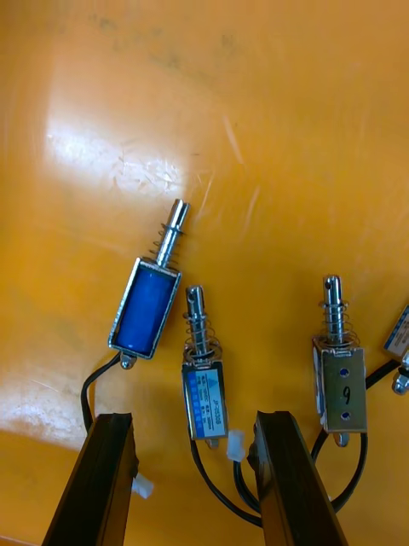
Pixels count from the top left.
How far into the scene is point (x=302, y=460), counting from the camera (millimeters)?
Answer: 80 mm.
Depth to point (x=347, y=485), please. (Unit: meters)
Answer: 0.132 m.
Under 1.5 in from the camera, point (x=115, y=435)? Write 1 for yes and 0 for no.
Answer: 0
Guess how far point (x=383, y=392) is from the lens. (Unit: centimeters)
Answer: 12.4 cm.
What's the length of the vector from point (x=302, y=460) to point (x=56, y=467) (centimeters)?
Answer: 10.5 cm.
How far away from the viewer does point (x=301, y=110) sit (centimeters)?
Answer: 11.0 cm.
